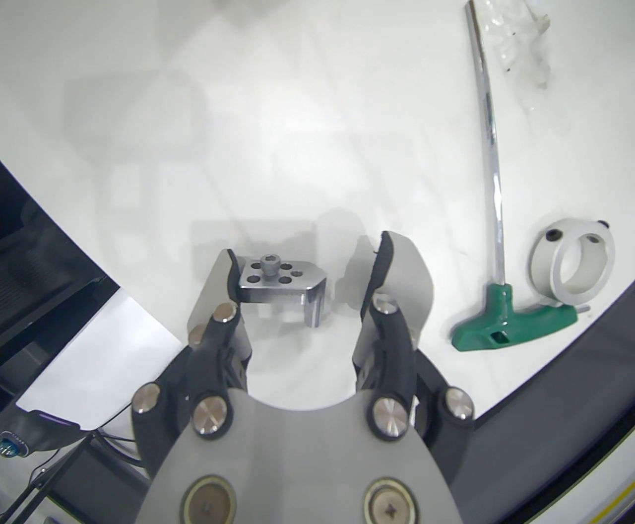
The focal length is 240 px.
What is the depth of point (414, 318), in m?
0.080
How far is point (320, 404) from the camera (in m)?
0.149
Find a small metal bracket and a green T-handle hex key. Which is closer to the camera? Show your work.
Small metal bracket: pixel (281, 287), depth ≈ 9.8 cm
Green T-handle hex key: pixel (496, 238), depth ≈ 13.1 cm
Depths: 9.8 < 13.1
Closer to the camera: small metal bracket
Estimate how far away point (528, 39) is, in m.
0.109
